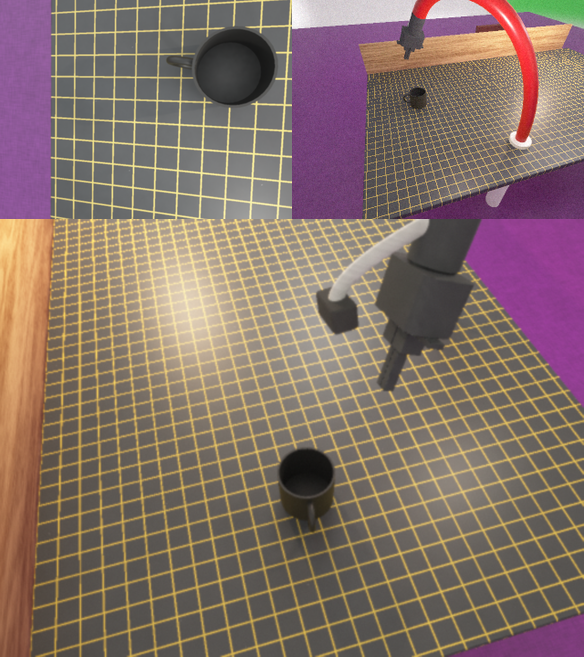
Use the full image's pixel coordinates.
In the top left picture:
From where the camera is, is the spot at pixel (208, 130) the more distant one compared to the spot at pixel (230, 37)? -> Yes
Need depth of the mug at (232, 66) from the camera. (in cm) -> 36.6
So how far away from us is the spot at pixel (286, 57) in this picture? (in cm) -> 35.3
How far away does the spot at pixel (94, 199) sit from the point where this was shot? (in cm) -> 43.3
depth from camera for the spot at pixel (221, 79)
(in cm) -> 37.1
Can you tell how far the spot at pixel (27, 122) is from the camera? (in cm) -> 115.7
